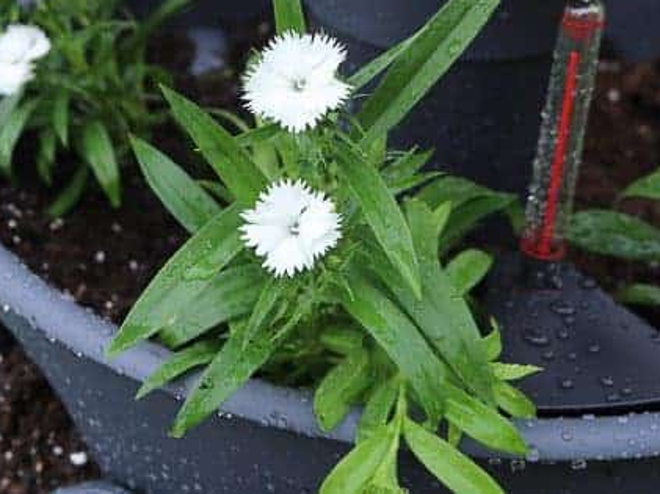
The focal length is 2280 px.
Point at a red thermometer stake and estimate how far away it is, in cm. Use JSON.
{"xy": [562, 130], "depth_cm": 81.2}
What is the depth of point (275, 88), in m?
0.694
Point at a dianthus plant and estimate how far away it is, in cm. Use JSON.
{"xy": [49, 30], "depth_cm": 91.7}
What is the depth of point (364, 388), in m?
0.746
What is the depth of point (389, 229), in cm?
70.5
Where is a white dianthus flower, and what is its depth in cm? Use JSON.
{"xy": [297, 80], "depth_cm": 69.5}
